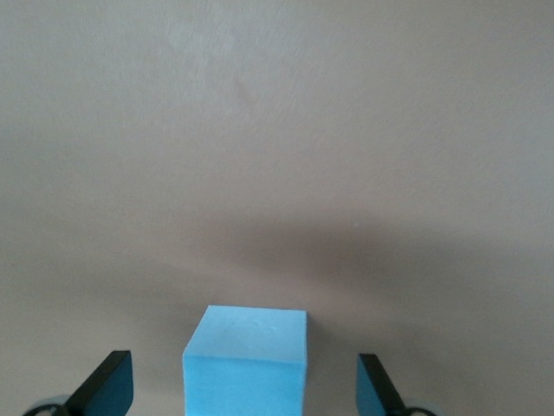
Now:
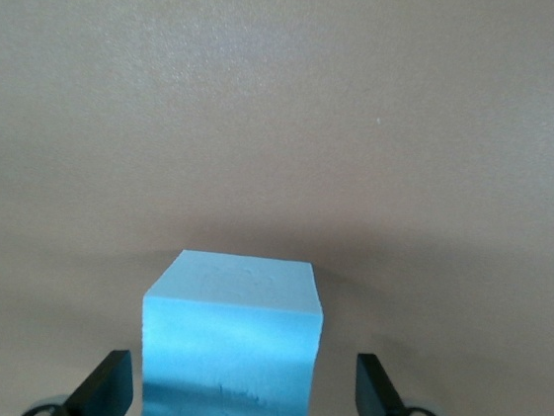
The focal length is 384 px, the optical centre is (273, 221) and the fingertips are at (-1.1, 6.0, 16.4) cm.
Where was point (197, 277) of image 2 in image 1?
[219, 332]
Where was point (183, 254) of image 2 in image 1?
[208, 309]
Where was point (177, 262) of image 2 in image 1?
[204, 319]
